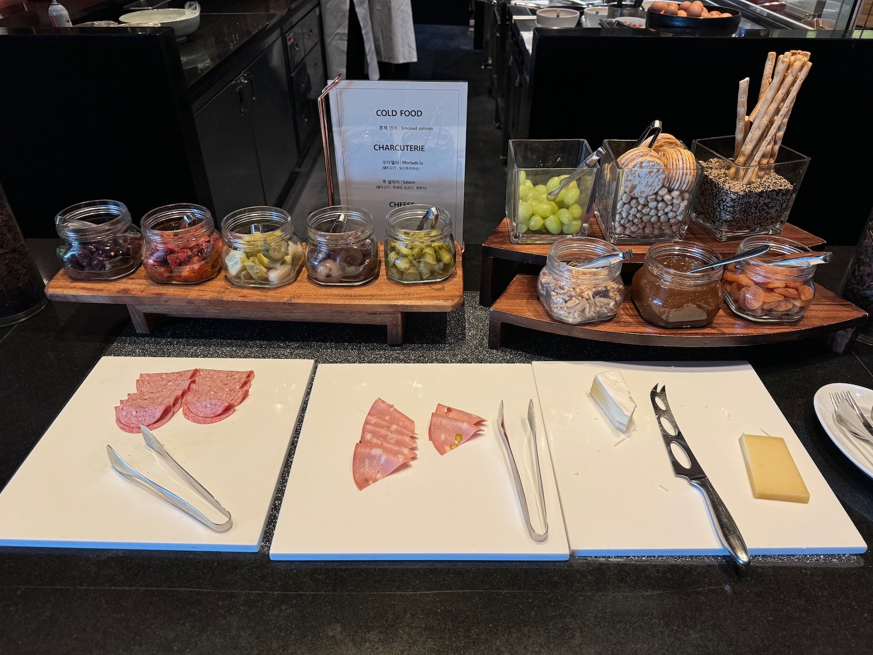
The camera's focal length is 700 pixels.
Estimate the true distance between the jar of nuts seen at <645, 190> and the metal tongs seen at <518, 477>. Answer: approximately 16.4 inches
How far are the square glass bowl seen at <744, 190> and the knife on plate seen at <698, 477> from each other? Answer: approximately 16.0 inches
How far away from the viewer does the knife on plate seen at <698, 477> sit? Answer: approximately 28.8 inches
Guess how far the breadstick seen at <776, 125> is from the lens. Answer: approximately 35.6 inches
For this image, determine the depth of the spot at pixel <442, 532>. Answer: approximately 27.3 inches
What is the depth value of the metal tongs seen at <518, 477>? Answer: approximately 28.7 inches
Work out how far the spot at pixel <85, 137> is from the camera's viewpoint. Answer: approximately 49.6 inches
